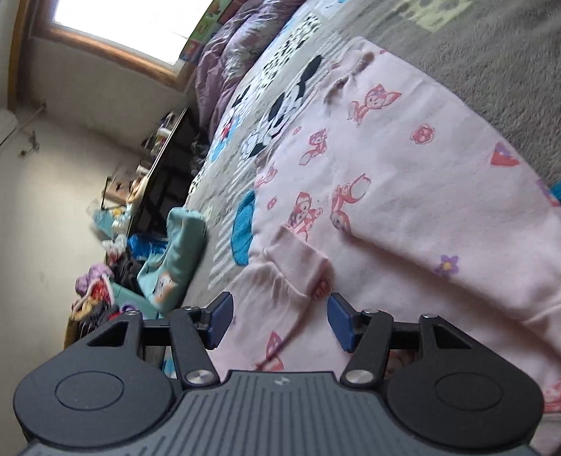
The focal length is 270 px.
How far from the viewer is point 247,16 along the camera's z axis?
1.102 meters

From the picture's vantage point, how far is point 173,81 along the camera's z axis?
62.04 inches

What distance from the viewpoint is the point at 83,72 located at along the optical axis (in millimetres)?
1391

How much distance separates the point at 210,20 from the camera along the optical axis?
123.5cm

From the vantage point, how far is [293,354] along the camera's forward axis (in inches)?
6.51

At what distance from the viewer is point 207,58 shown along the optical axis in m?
1.286

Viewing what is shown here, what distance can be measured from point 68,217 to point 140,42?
51.25 inches

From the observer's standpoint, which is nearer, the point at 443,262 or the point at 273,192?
the point at 443,262

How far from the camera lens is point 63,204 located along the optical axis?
1.483 m

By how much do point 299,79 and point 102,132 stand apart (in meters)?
2.192

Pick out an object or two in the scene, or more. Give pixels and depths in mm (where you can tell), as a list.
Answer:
- pink garment (392, 178): 149 mm
- cartoon-mouse blanket (484, 53)

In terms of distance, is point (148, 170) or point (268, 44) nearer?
point (268, 44)

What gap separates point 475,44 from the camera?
0.405 feet

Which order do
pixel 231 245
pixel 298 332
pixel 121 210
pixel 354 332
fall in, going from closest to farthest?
pixel 354 332 < pixel 298 332 < pixel 231 245 < pixel 121 210

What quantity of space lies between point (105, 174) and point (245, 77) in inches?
55.54

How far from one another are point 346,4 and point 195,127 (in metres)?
1.648

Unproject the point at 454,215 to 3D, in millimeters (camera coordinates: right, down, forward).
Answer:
(78, -6, 105)

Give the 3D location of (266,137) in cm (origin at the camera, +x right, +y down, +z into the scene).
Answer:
(-2.2, -14.2, 41.0)
